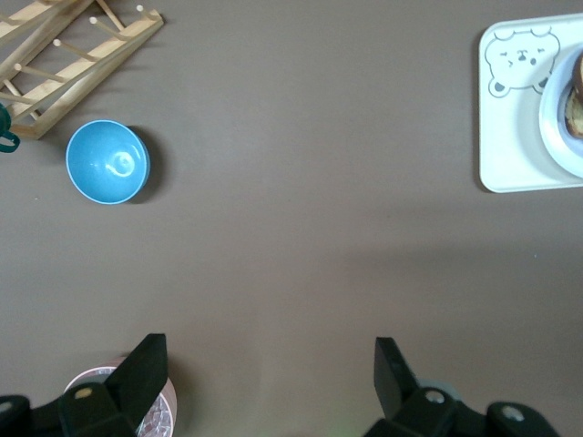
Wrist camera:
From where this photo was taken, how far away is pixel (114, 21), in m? Somewhere near 0.576 m.
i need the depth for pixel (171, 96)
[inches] 23.5 in, roughly.
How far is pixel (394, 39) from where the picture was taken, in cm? Roughly 56.8 cm.
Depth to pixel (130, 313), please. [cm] Close to 66.0 cm.
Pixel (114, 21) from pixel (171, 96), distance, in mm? The distance is about 149 mm.
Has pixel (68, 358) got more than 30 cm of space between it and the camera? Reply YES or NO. YES.
